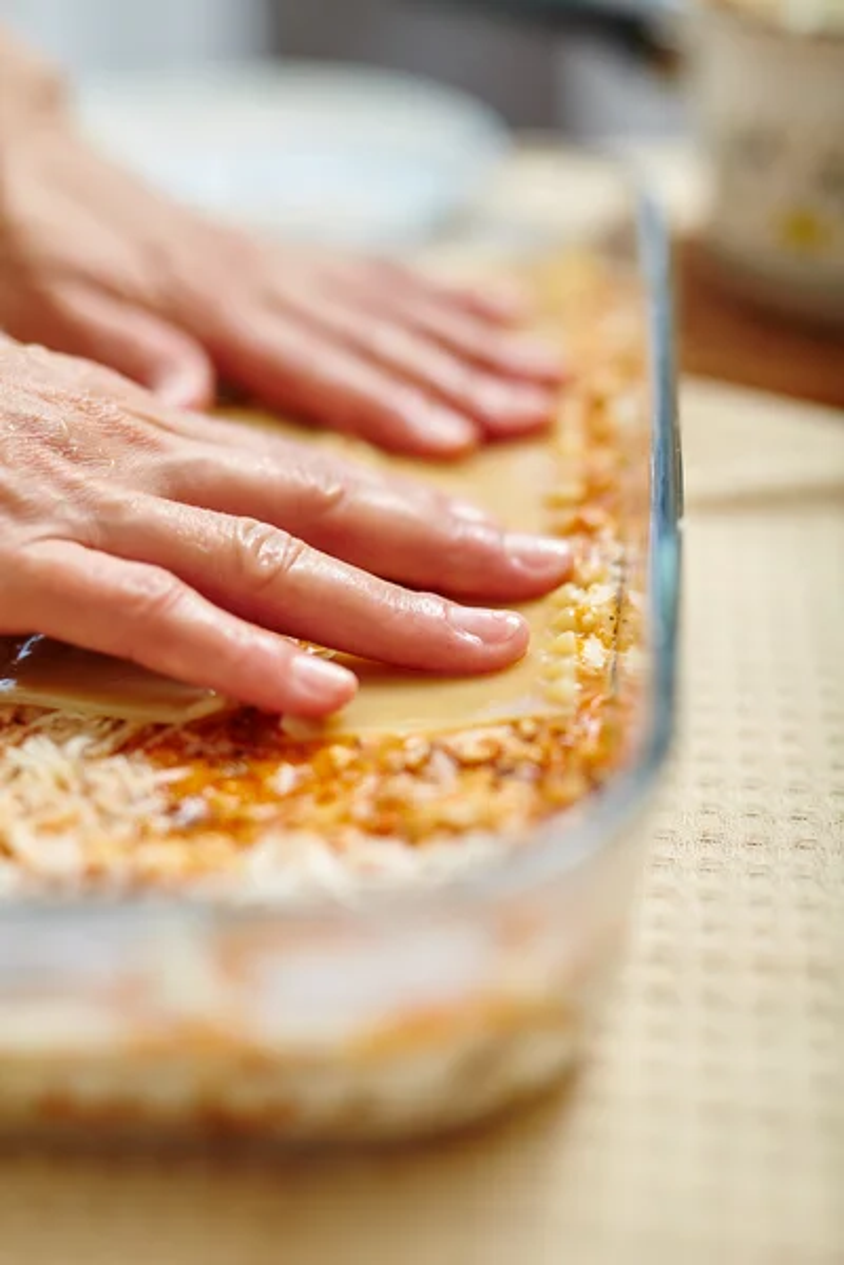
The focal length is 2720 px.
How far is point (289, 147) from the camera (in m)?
0.757
